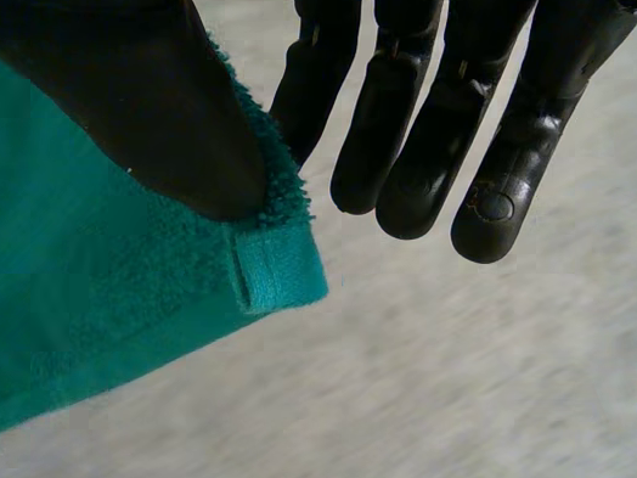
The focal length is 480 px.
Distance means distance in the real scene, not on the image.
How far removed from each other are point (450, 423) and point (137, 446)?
375 mm

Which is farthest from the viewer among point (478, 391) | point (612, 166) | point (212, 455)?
point (612, 166)

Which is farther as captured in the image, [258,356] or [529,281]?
[529,281]

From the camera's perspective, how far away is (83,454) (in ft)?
1.573

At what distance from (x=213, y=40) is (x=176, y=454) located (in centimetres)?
46.8

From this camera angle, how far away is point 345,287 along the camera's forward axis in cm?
58.6

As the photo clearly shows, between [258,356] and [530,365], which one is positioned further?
[530,365]

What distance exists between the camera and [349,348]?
0.578 metres

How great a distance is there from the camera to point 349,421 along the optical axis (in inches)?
22.30

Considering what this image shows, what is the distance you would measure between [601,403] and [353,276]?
0.436 metres

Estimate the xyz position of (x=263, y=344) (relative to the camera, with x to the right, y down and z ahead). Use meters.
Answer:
(-0.063, 0.121, 0.547)

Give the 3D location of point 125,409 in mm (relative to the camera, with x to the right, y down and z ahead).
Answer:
(-199, 176, 497)

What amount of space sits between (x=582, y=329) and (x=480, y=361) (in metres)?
0.189

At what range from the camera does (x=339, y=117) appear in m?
0.614

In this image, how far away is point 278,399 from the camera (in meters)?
0.544

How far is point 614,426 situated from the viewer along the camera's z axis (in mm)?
688

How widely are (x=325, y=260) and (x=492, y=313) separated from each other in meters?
0.252

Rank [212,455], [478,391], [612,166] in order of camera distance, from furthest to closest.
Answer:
[612,166]
[478,391]
[212,455]

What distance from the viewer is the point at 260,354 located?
54.5 cm

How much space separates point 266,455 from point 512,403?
0.342 meters

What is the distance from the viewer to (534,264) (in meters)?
0.681

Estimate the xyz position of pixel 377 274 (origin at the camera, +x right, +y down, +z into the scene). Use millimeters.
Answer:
(75, 45, 602)
